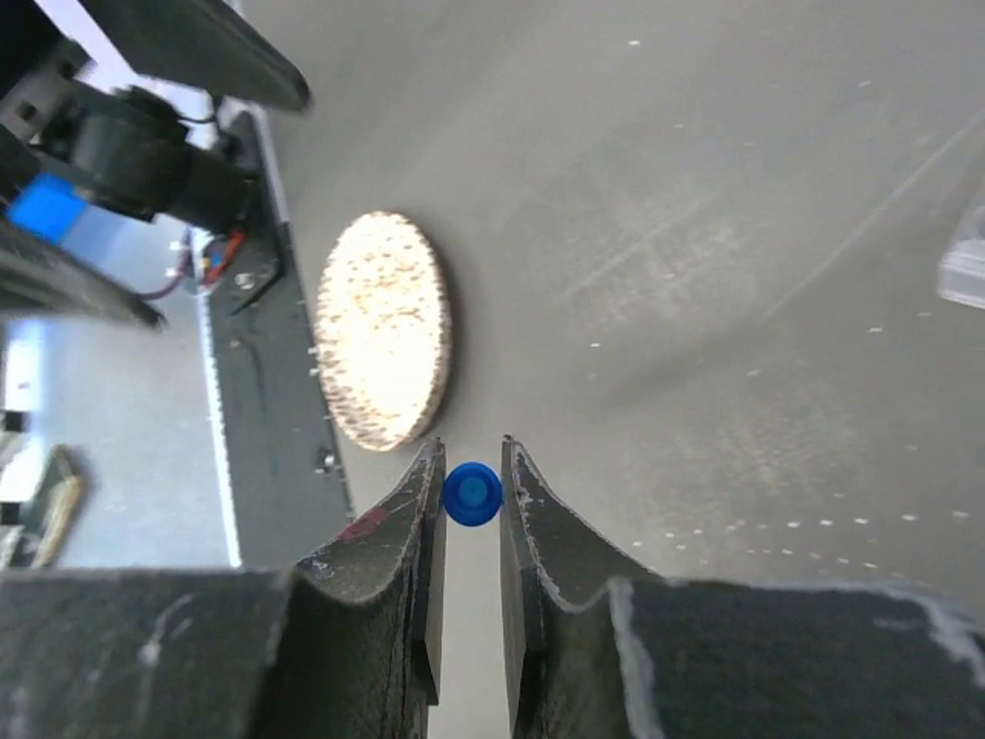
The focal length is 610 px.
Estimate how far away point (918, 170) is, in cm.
23.6
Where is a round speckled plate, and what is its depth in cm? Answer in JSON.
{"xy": [380, 322], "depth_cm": 39.6}
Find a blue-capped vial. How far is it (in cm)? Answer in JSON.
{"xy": [473, 488], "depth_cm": 12.8}
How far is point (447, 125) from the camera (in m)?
0.40
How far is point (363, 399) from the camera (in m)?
0.39
